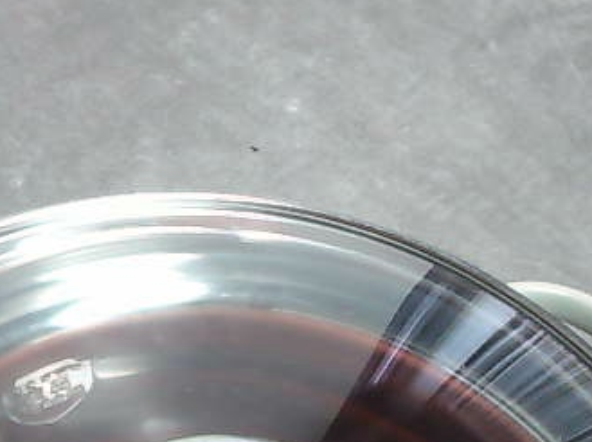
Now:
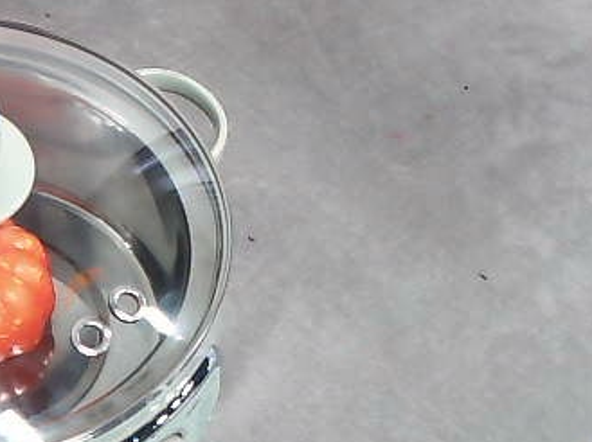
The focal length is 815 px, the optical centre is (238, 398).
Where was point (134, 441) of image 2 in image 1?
out of view
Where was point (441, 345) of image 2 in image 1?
out of view
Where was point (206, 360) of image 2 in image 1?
out of view
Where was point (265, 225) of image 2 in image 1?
out of view
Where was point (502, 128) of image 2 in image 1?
out of view
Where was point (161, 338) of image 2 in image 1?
out of view
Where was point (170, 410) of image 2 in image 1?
out of view
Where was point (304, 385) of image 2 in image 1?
out of view
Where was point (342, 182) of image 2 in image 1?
out of view
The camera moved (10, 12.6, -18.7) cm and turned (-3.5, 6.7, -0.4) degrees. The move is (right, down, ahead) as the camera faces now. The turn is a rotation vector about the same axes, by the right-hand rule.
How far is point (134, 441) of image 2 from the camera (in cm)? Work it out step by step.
In image 1: out of view, so can't triangulate
Depth by eye ≈ 34.6 cm
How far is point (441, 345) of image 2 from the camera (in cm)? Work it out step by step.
In image 1: out of view, so can't triangulate
Depth by eye ≈ 53.9 cm
